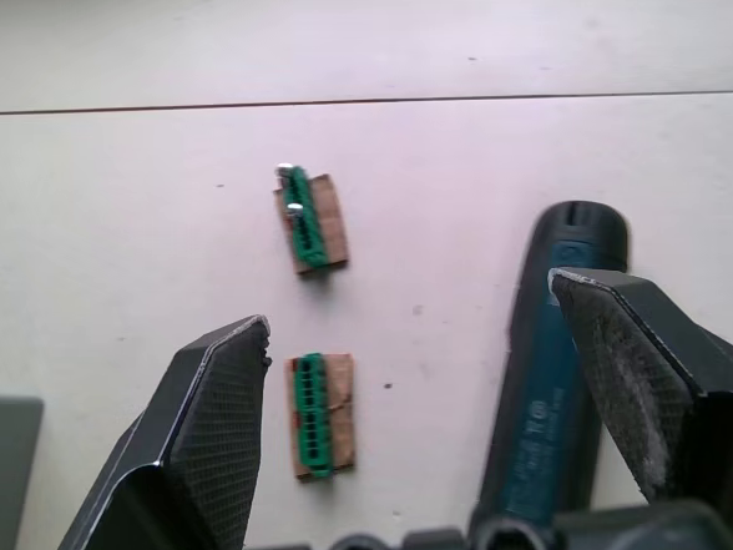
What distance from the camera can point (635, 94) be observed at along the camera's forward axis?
217 millimetres

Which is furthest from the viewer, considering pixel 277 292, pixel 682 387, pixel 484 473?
pixel 277 292

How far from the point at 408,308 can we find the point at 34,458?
17.6 cm

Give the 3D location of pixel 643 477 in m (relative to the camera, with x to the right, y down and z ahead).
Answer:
(0.040, 0.029, 0.069)

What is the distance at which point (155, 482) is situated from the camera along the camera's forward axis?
0.061 metres

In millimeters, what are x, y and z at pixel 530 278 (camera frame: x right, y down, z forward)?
(62, 1, 183)

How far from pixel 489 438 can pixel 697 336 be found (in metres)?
0.128

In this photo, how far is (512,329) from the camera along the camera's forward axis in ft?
0.597

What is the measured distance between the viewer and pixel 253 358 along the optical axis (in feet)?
0.311

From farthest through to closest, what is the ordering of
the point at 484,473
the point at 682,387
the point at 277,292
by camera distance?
the point at 277,292, the point at 484,473, the point at 682,387

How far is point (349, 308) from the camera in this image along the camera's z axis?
204 millimetres

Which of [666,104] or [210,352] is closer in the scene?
[210,352]

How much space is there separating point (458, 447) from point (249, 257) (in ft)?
0.387

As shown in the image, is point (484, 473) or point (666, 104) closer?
point (484, 473)

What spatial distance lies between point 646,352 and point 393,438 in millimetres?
134

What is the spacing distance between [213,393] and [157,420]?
0.010m

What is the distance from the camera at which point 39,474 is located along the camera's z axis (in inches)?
8.26

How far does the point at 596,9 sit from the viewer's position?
0.231 m

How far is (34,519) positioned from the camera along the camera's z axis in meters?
0.206

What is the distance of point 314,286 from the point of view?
21.0cm

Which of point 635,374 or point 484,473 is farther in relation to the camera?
point 484,473

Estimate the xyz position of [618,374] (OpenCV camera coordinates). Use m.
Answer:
(0.039, 0.016, 0.075)

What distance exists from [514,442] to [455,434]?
0.026 m
